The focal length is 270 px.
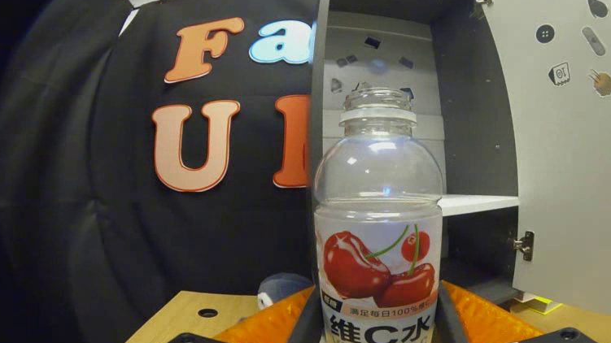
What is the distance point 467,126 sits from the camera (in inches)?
20.09

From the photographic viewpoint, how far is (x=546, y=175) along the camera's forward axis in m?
0.272

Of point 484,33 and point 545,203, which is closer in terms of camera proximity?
point 545,203

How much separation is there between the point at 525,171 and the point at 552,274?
20.8 centimetres

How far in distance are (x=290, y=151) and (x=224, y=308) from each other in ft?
1.762

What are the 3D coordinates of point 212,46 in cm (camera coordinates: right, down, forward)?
(-36.7, -49.4, 80.3)

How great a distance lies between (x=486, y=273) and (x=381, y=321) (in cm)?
46.5

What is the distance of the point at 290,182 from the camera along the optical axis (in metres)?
0.725

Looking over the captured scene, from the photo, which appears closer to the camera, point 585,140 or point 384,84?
point 585,140

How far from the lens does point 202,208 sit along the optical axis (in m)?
0.739

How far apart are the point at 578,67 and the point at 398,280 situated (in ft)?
1.341

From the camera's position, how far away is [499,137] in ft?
1.303

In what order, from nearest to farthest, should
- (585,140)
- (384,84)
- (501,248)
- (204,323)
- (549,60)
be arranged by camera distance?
(585,140), (549,60), (501,248), (204,323), (384,84)

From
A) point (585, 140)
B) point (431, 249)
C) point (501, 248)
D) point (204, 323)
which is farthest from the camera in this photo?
point (204, 323)

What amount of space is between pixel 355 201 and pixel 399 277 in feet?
0.136

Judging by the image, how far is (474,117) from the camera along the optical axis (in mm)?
480

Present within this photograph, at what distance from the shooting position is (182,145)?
0.759 metres

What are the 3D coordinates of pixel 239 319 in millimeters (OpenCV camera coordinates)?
(-197, 419, 554)

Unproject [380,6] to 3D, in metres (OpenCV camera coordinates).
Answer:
(0.178, -0.544, 0.590)

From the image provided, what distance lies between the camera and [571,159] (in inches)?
8.67

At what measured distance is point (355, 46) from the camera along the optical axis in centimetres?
64.8

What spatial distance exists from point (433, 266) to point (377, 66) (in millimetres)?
676

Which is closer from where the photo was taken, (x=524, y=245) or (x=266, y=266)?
(x=524, y=245)
